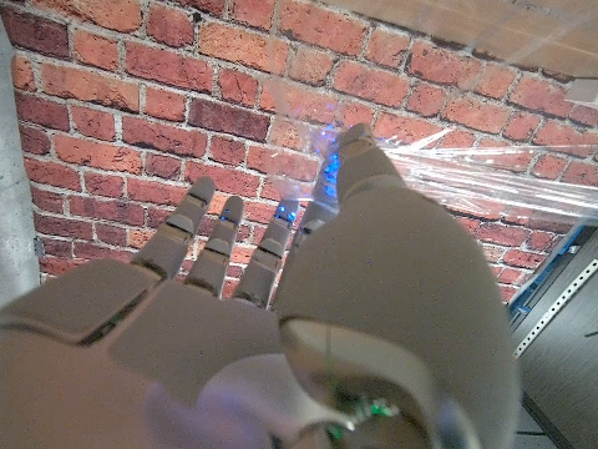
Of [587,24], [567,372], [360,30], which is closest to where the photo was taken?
[587,24]

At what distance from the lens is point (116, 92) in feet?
1.848

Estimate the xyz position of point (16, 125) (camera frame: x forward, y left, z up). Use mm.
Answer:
(573, 647, 211)

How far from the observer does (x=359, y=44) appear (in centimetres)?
62.3

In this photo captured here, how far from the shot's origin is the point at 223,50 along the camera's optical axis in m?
0.576

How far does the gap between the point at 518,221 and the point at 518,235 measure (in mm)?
52

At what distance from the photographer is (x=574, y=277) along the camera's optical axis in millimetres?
1852

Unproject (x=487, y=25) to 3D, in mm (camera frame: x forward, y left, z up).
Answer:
(512, -310, 306)

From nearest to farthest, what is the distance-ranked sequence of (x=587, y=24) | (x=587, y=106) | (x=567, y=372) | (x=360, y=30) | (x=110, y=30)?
(x=587, y=24)
(x=110, y=30)
(x=360, y=30)
(x=587, y=106)
(x=567, y=372)

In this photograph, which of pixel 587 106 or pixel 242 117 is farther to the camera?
pixel 587 106

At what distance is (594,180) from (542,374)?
1.581 metres

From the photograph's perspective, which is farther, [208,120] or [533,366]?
[533,366]

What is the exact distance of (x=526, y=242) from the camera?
98.2cm

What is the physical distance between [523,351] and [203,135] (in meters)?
2.446

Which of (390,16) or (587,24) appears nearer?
(587,24)

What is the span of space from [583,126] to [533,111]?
0.525 feet

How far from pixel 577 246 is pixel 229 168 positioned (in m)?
2.197

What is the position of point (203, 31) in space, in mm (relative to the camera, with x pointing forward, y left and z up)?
(555, 195, 360)

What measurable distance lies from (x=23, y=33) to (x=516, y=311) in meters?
2.789

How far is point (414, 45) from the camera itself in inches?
25.57

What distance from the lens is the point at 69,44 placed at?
0.511 m

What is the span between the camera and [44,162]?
0.596 meters

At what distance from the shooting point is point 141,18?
52.2 cm
